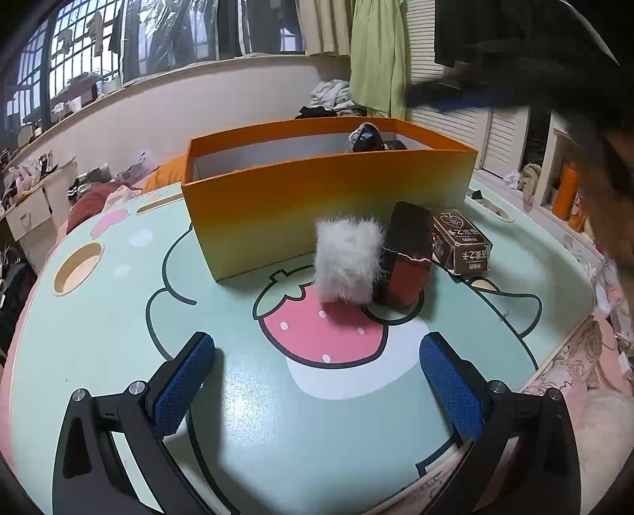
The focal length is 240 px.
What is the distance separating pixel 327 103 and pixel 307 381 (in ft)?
5.04

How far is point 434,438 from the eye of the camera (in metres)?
0.08

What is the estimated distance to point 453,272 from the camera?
5.86 inches

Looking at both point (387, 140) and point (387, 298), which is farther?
point (387, 140)

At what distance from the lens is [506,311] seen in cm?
12.8

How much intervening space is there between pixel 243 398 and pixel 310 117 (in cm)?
137.7

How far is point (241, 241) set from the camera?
139 millimetres

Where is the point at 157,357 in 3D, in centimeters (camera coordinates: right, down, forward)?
(-8.7, 5.0, 10.7)

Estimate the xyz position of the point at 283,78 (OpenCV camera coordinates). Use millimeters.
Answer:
(-193, -1130, 1137)

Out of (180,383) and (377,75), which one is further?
(377,75)

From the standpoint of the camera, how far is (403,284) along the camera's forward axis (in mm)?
120

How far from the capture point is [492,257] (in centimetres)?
17.1

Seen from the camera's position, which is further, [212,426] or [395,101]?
[395,101]

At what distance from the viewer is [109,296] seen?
13.6cm

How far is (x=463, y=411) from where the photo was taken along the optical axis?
62mm

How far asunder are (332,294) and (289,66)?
1571mm

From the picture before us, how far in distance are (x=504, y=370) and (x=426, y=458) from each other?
6.8 cm
